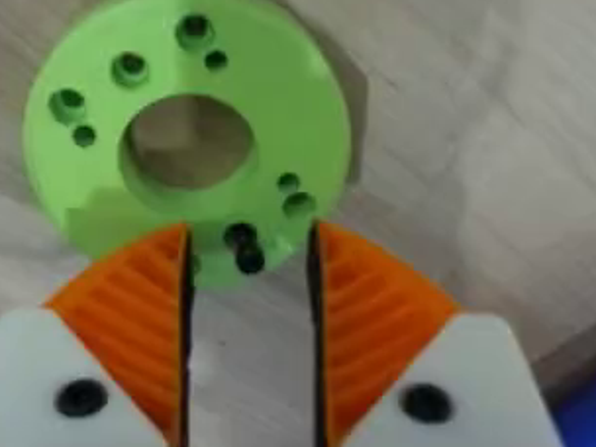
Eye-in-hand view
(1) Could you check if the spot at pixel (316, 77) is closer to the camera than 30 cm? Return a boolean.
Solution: true
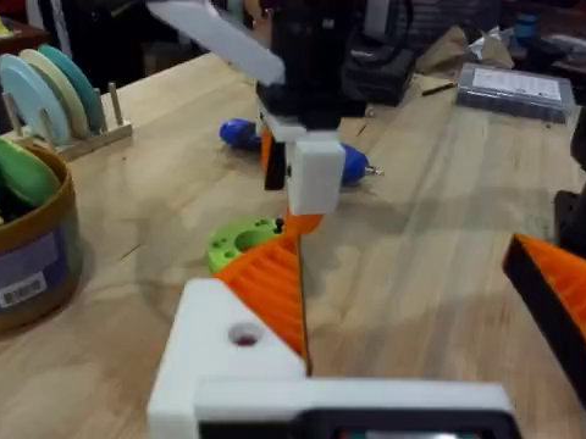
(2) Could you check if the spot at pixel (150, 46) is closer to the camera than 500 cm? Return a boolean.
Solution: true
